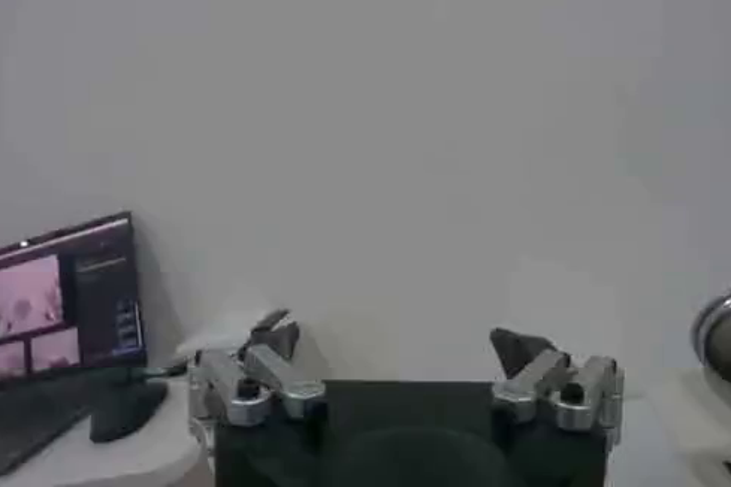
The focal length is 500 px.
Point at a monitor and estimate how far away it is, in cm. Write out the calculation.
Position in the image: (54, 315)
Edges: (37, 237), (64, 374)
Size in the image = sqrt((64 - 37)^2 + (374 - 237)^2) = 140 px
Real size: about 24.6 cm
Distance from the camera = focal length * real size / size in the image = 500 * 24.6 / 140 = 87.9 cm
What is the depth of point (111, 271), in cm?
82.2
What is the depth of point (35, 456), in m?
0.558
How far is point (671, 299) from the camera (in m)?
0.652
